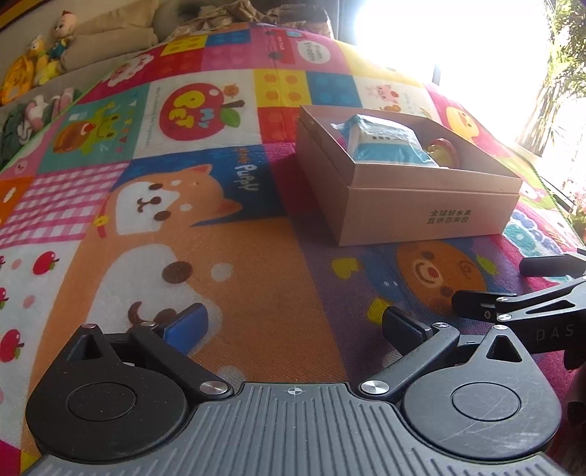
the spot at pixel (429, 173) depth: 181mm
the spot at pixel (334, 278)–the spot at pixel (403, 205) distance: 76mm
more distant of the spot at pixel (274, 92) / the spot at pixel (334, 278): the spot at pixel (274, 92)
